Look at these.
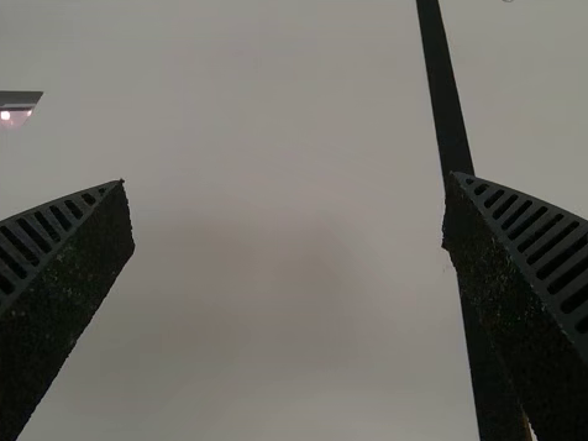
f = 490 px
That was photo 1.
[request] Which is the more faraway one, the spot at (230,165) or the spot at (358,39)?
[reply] the spot at (358,39)
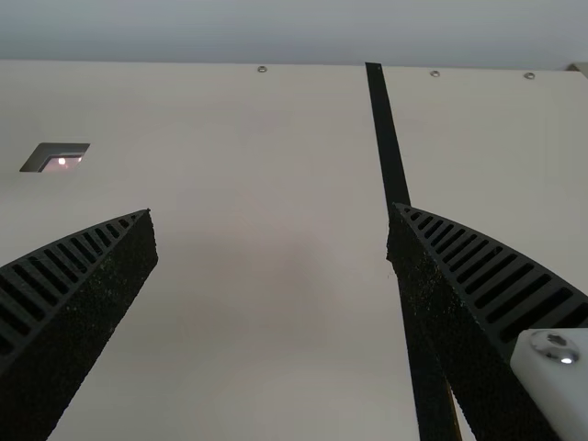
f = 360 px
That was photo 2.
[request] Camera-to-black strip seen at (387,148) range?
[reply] 16.7 in
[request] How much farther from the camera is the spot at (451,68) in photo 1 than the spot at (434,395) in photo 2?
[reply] 7.1 in
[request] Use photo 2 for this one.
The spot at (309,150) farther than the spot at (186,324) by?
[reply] 5.1 in
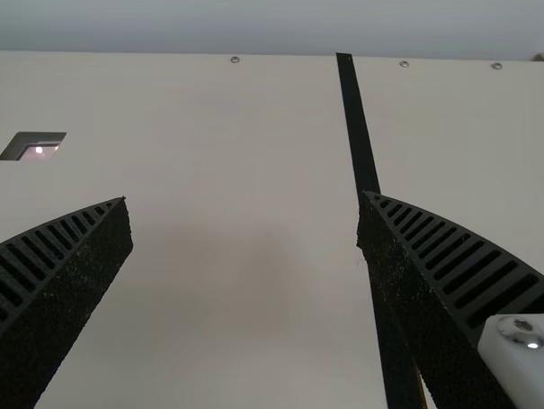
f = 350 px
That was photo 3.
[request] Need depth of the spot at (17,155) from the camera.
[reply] 15.8 in
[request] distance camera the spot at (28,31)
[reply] 22.4 in
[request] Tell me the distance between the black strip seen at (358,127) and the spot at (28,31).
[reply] 21.9 in
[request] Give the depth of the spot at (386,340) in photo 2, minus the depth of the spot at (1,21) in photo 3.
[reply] -10.9 in
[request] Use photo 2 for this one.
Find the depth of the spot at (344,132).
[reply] 17.4 in
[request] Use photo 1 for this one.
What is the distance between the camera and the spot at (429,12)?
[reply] 19.3 in
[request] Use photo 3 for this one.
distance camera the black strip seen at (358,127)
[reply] 17.2 in
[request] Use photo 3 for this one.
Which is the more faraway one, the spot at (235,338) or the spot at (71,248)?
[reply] the spot at (235,338)
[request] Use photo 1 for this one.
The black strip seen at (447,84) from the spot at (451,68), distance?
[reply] 1.0 in
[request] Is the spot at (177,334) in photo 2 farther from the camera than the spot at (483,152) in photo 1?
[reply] no
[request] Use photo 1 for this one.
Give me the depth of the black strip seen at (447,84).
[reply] 16.6 in
